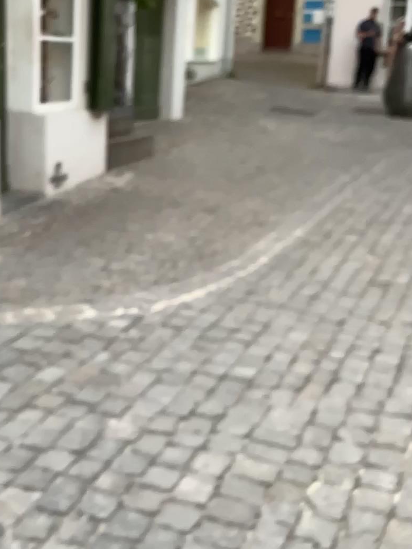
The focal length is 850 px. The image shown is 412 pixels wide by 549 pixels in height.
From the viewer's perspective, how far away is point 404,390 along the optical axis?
3681 mm

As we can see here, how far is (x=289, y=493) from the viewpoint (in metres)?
2.80

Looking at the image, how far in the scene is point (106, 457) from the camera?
2.93 meters

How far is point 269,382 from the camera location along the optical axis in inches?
144

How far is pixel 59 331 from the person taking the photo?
4.02m

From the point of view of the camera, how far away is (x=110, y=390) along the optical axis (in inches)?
136

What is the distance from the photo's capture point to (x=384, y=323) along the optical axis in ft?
14.9

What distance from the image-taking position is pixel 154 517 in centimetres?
260

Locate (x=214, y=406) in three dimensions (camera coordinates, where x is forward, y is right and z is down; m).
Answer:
(3.39, 0.03, 0.52)

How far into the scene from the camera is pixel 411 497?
284 centimetres
